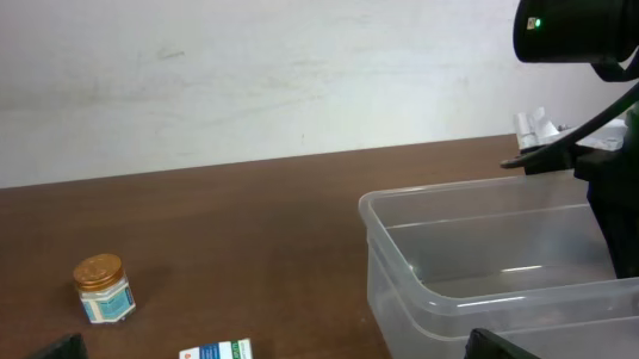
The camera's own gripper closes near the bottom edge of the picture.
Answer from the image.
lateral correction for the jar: Left by 14.6 centimetres.
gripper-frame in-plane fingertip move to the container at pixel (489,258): Right by 18.6 centimetres and down by 11.3 centimetres.
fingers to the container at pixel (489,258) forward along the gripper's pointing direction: 22.2 centimetres.
